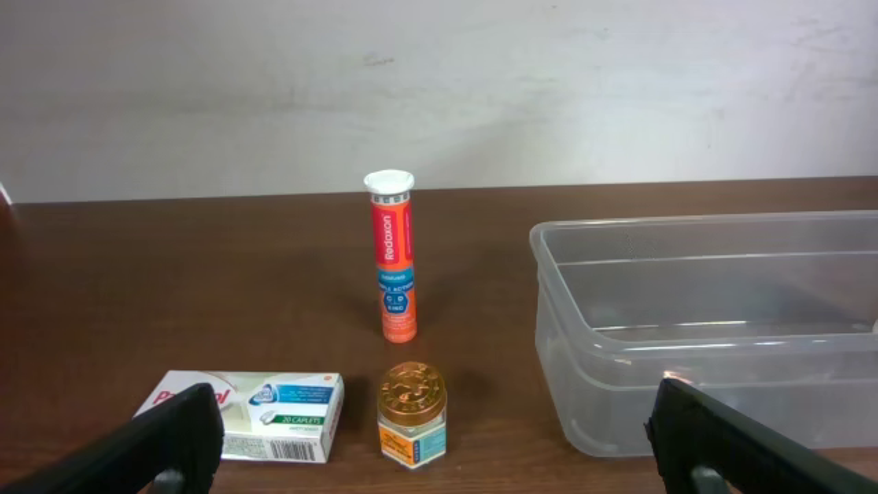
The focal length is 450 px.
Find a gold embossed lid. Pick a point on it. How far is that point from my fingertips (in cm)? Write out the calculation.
Where the fingertips would meet: pixel (436, 405), depth ≈ 9.5 cm
Gold embossed lid: pixel (413, 398), depth ≈ 24.5 cm
Ahead = object depth − fingertip depth = 24.5 − 9.5 = 15.0 cm
Right of the fingertips ≈ -1.4 cm
Down from the fingertips ≈ 4.9 cm
Distance = √(ahead² + right² + down²) = √(15.0² + (-1.4)² + 4.9²) = 15.8 cm
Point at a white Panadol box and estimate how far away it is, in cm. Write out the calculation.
Position in the image: (279, 406)
Edges: (239, 459), (241, 372)
Span in pixels = √((241 − 239)² + (459 − 372)²) = 87 px
True span ≈ 5.3 cm
Depth = focal length × true span / span in pixels = 450 × 5.3 / 87 = 27.4 cm
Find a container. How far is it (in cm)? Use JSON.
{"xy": [723, 302], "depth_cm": 35.4}
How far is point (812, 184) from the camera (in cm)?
62.4
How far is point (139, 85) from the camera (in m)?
0.540
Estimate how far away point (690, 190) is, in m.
0.612
